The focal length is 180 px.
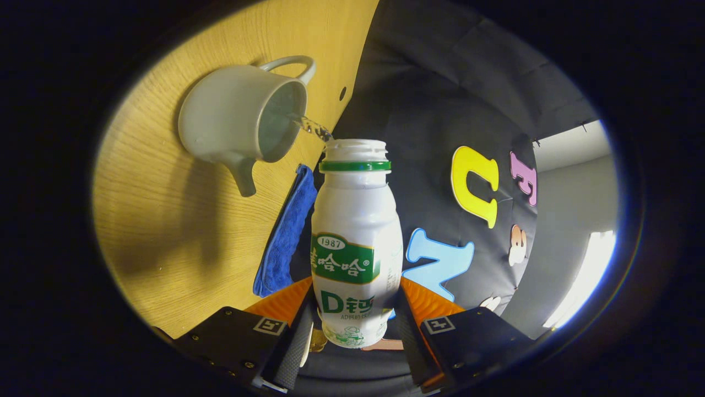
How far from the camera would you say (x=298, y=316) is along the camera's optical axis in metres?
0.079

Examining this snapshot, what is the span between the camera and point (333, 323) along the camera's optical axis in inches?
4.05

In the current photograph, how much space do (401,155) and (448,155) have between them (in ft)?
0.678

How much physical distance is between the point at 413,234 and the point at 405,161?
0.265 metres

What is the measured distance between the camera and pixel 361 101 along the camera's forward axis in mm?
541

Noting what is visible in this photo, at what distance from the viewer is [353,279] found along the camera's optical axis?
8.7 cm

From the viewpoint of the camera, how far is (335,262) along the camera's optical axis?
0.285 ft

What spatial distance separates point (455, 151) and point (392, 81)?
39.6cm

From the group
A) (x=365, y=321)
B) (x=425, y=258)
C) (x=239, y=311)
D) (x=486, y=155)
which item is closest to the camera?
(x=239, y=311)

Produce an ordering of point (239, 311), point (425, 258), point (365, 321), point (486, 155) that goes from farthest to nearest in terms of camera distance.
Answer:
point (486, 155), point (425, 258), point (365, 321), point (239, 311)

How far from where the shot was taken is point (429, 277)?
489 mm

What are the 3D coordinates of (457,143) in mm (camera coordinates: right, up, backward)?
(425, 278, -595)

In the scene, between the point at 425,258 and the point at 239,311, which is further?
the point at 425,258

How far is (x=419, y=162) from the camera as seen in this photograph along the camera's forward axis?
1.798 ft

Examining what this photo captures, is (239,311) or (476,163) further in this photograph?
(476,163)

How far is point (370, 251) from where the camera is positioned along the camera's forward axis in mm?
84

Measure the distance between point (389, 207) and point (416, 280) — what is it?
1.665 feet

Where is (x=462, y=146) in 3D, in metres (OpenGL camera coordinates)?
(0.441, 0.260, -0.585)

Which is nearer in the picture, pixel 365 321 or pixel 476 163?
pixel 365 321

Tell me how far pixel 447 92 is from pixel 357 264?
0.825 m

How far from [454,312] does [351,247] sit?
0.258 ft

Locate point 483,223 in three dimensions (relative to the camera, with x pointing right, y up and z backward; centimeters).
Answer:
(51.9, -9.1, -56.2)

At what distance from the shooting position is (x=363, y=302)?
0.297 ft
